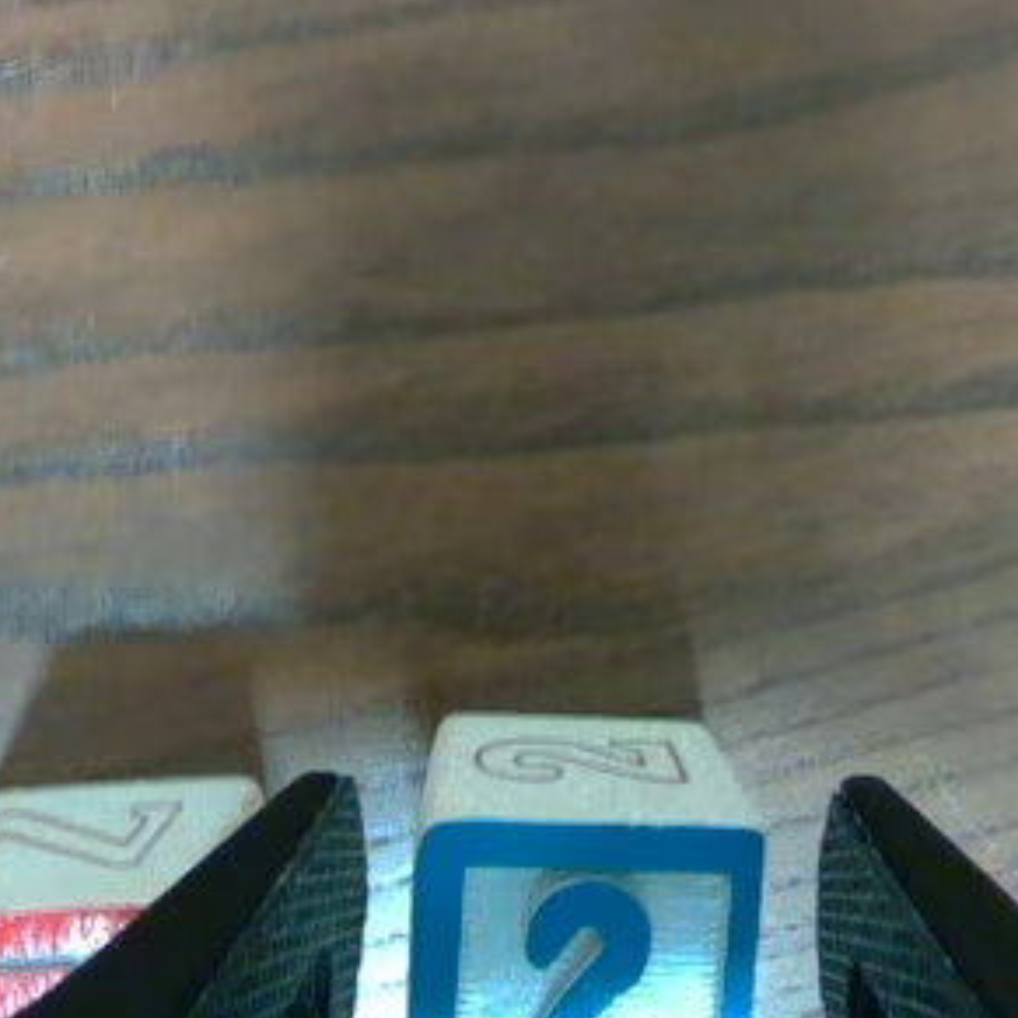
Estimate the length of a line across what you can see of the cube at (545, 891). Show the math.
Physical size ~ 2.9 cm
Opposite edges: (413, 886), (756, 899)
Size in the image = sqrt((756 - 413)**2 + (899 - 886)**2) = 343 px
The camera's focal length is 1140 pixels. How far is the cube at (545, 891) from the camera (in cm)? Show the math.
Distance from the camera = focal length * physical size / size in the image = 1140 * 2.9 / 343 = 9.6 cm
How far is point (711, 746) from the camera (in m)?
0.119
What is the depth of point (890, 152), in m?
0.126
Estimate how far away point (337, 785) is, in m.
0.092
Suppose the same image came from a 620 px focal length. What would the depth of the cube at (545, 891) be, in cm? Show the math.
Distance from the camera = focal length * physical size / size in the image = 620 * 2.9 / 343 = 5.2 cm
